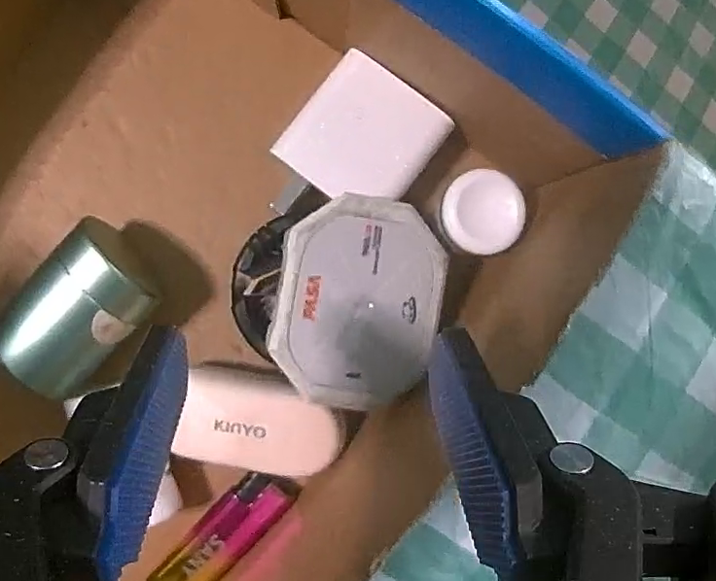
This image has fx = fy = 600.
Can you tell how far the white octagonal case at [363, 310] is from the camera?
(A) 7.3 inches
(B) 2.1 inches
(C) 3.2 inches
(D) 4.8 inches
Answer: A
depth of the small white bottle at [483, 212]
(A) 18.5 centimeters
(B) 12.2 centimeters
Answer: A
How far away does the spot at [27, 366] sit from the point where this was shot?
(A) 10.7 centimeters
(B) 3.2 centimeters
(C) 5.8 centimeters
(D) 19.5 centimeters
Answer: D
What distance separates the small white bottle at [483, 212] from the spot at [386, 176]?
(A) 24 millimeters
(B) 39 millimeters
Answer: B
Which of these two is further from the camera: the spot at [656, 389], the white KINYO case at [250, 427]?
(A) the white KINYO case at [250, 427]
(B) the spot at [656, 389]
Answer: B
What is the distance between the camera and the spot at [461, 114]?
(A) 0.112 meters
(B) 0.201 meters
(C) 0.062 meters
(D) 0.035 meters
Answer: B
